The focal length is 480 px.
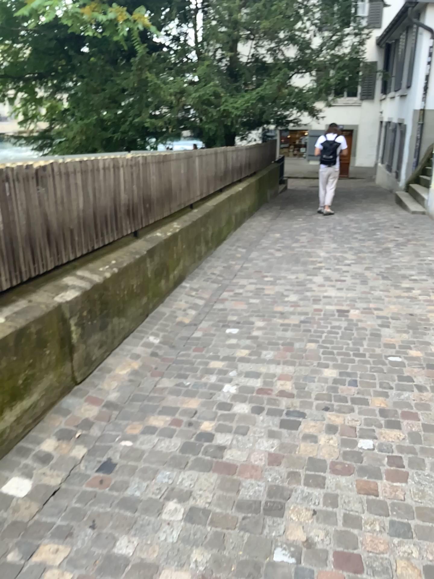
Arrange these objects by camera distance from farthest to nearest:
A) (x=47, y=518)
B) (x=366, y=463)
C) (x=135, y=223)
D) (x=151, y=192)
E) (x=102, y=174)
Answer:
(x=151, y=192)
(x=135, y=223)
(x=102, y=174)
(x=366, y=463)
(x=47, y=518)

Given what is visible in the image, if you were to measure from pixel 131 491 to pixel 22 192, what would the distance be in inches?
59.9

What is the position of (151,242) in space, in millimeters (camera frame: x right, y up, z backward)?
(-555, 353, -4137)

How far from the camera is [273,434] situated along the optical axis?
2.39 metres

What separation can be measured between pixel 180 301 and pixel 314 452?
2451mm

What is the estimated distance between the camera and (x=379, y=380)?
2.89 meters

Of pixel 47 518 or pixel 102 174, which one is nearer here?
pixel 47 518

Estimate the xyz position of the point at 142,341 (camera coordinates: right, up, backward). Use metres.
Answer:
(-0.54, -0.43, -3.56)

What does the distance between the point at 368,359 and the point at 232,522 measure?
66.4 inches

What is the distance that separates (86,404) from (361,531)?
1552 millimetres

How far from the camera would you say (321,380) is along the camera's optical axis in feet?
9.58

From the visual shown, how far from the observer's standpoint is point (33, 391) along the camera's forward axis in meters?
2.38

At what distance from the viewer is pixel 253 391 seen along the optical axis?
282cm

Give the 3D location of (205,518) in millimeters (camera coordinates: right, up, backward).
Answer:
(-40, -905, -1859)

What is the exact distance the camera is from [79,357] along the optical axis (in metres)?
2.83

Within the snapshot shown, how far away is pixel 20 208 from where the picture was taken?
2.40 meters

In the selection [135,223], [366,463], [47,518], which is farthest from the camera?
[135,223]

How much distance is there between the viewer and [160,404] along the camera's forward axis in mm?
2695

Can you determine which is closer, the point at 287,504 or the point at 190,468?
the point at 287,504

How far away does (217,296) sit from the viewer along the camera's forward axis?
4.59 metres

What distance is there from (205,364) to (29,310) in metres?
1.23

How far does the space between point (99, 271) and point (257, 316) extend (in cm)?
147

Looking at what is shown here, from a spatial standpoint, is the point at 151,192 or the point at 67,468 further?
the point at 151,192
